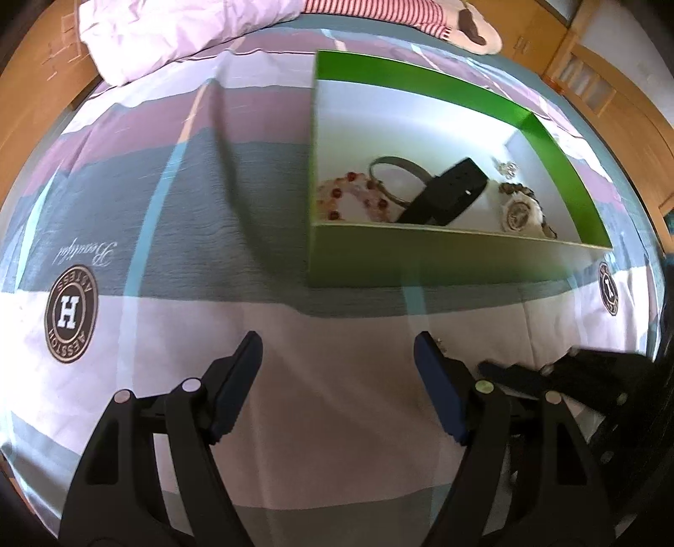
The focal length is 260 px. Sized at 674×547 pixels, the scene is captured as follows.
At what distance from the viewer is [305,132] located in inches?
8.68

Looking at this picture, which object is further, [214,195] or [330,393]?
[214,195]

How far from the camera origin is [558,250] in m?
0.126

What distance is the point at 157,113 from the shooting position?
0.711 ft

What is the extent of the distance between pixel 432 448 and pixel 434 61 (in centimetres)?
64.8

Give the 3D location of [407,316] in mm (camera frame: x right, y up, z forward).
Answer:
(46, -31, 160)

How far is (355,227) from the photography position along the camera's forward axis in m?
0.098

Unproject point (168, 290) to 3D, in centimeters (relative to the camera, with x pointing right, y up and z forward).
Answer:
(-11.0, -1.5, 14.3)

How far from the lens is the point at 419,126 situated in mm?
250

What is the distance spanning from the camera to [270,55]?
0.303 metres

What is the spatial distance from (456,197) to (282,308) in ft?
0.409

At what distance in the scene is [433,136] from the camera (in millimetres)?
249

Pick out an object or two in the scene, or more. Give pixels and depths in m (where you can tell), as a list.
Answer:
- green box (442, 261): 0.132 m
- bed sheet (168, 210): 0.167 m
- pink quilt (177, 33)
- red-beaded bracelet (354, 195)
- black strap (446, 194): 0.144 m
- pale watch (520, 214): 0.186 m

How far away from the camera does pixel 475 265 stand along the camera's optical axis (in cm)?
14.1

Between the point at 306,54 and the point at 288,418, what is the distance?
1.552ft

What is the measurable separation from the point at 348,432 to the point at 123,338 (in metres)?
0.155

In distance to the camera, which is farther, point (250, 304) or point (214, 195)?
point (214, 195)
